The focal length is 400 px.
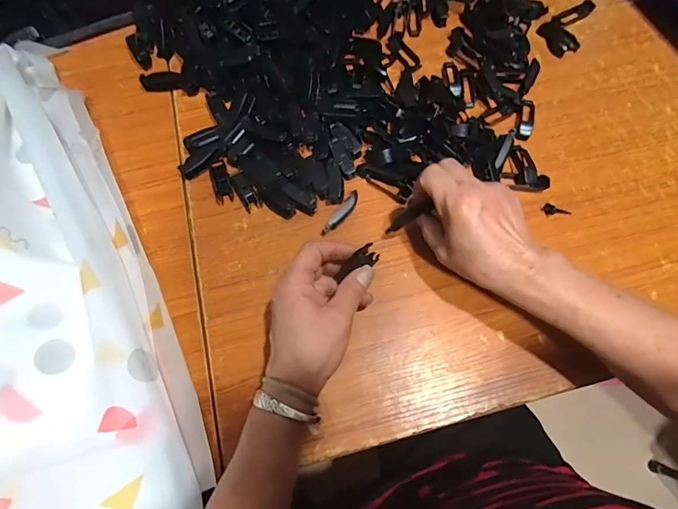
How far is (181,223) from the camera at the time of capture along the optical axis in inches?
17.10

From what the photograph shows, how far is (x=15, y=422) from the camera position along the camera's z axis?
0.34 meters

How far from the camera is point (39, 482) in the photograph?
32.4 cm

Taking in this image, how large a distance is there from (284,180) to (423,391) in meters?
0.25

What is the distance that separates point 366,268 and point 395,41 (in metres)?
0.32

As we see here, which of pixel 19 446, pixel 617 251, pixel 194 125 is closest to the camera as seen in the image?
pixel 19 446

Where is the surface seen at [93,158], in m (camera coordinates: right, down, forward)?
(-0.264, -0.103, 0.436)

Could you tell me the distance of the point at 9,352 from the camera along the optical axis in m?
0.35

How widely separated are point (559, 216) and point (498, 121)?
0.14 m

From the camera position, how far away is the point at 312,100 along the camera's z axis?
1.505 feet

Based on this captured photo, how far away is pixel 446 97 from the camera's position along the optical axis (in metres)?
0.46

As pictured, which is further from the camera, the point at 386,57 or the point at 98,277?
the point at 386,57

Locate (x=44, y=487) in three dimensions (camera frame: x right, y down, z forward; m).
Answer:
(-0.237, 0.187, 0.323)

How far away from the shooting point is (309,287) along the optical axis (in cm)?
32.4

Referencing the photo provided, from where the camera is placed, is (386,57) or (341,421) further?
(386,57)

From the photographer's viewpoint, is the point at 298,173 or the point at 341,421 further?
the point at 298,173

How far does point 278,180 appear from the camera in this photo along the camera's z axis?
0.43 metres

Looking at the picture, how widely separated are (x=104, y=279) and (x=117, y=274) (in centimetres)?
1.7

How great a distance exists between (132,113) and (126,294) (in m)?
0.23

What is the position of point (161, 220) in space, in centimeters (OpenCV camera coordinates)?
(-19.2, -3.6, 43.6)

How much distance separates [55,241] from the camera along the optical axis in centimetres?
41.4

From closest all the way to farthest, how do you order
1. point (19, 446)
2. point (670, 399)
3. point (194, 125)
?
point (670, 399) < point (19, 446) < point (194, 125)

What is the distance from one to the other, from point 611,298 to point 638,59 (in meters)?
0.37
